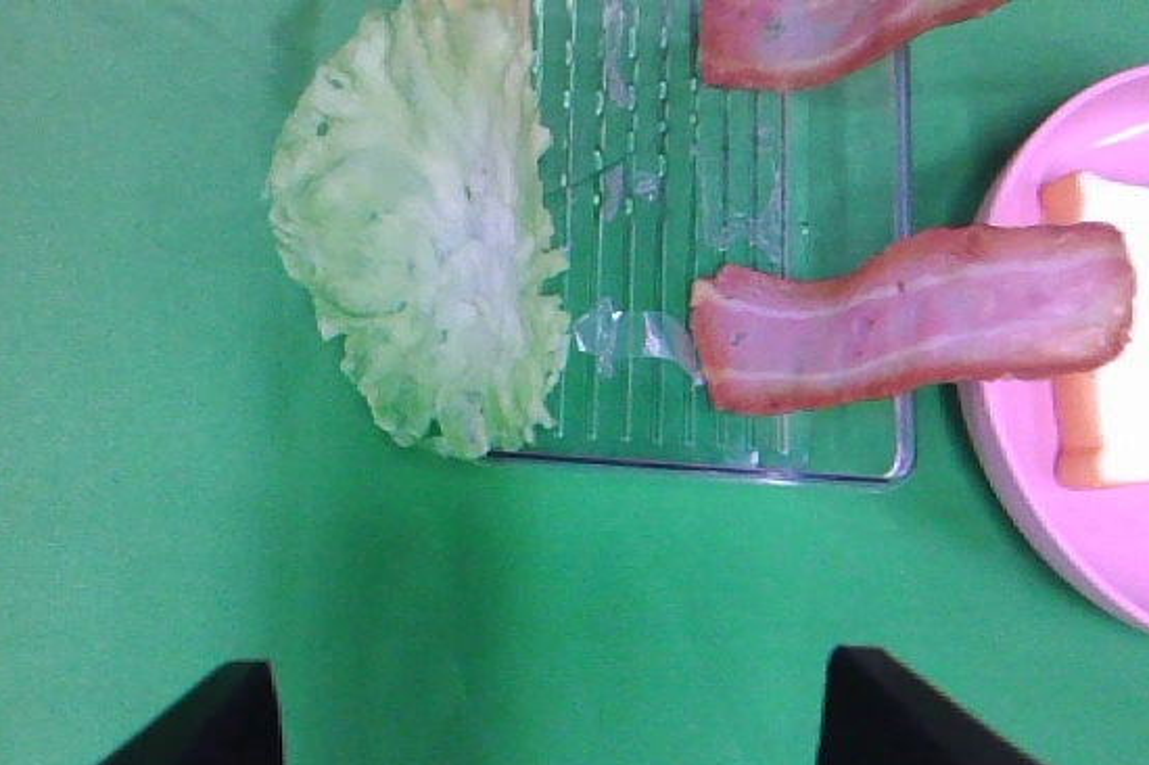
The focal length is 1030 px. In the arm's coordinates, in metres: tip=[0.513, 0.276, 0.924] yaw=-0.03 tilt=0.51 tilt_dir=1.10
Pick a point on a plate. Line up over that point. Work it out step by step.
Plate: pixel (1137, 548)
Going straight down, the gripper lands at: (380, 619)
Gap right in the picture ≈ 0.264 m
Gap up in the picture ≈ 0.025 m
Picture right, in the arm's axes = (cos(yaw), sin(yaw)) = (cos(-0.03), sin(-0.03)) = (1.000, -0.030)
Picture up, in the arm's axes = (-sin(yaw), cos(yaw)) = (0.030, 1.000)
Move = gap right × picture right + gap up × picture up = 0.264 × (1.000, -0.030) + 0.025 × (0.030, 1.000) = (0.265, 0.017) m
Goal = tip + move = (0.513, 0.276) + (0.265, 0.017) = (0.778, 0.293) m
Distance to move = √(0.265² + 0.017²) = 0.266 m
Lined up before the move (within 0.02 m)? 0.266 ≥ 0.02, so no
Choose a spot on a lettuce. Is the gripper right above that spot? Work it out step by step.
Lettuce: pixel (412, 224)
Going straight down, the gripper lands at: (380, 619)
Gap right in the picture ≈ -0.001 m
Gap up in the picture ≈ 0.101 m
Picture right, in the arm's axes = (cos(yaw), sin(yaw)) = (cos(-0.03), sin(-0.03)) = (1.000, -0.030)
Picture up, in the arm's axes = (-sin(yaw), cos(yaw)) = (0.030, 1.000)
Move = gap right × picture right + gap up × picture up = -0.001 × (1.000, -0.030) + 0.101 × (0.030, 1.000) = (0.002, 0.101) m
Goal = tip + move = (0.513, 0.276) + (0.002, 0.101) = (0.515, 0.377) m
Distance to move = √(0.002² + 0.101²) = 0.101 m
Lined up (within 0.02 m)? 0.101 ≥ 0.02, so no
